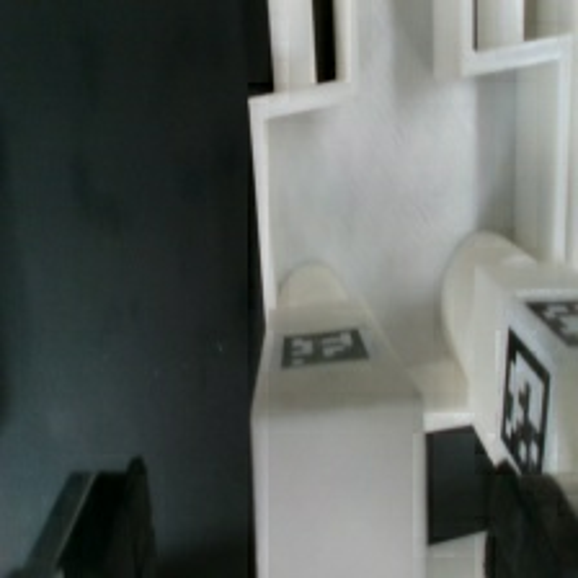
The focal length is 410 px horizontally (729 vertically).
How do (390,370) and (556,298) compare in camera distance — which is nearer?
(390,370)

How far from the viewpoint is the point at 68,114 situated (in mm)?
156

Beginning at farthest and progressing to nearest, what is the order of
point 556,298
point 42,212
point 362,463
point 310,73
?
1. point 42,212
2. point 310,73
3. point 556,298
4. point 362,463

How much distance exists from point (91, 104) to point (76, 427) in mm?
77

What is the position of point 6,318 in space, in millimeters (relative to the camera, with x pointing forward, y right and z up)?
(168, -118, -8)

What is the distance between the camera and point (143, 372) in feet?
0.563

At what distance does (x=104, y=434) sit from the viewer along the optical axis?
0.576 ft

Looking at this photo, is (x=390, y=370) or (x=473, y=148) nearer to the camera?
(x=390, y=370)

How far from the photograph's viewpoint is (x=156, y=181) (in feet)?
0.526

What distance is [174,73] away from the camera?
0.154 metres

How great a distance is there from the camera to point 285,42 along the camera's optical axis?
137 millimetres

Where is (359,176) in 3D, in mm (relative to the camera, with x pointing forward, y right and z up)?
(159, 26, 24)

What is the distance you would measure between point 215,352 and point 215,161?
0.147 feet

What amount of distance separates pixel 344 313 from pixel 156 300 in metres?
0.083

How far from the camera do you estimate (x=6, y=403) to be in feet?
0.567

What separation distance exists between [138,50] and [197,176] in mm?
33

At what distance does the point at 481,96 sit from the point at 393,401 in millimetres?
111

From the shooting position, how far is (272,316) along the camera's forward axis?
135 millimetres

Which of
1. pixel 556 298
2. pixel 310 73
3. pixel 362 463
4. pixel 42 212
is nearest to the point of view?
pixel 362 463

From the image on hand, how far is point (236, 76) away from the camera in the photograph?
0.155 metres

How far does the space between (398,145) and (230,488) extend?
108 mm

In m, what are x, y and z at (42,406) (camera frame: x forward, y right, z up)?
(0.173, -0.106, -0.029)
